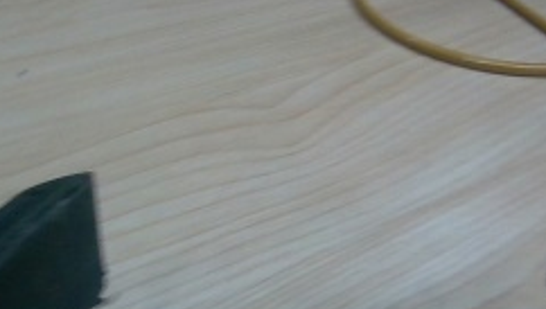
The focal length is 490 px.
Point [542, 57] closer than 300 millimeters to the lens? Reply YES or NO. YES
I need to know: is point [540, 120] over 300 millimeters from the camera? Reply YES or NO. NO
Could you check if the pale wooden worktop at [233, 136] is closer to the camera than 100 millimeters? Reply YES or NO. NO
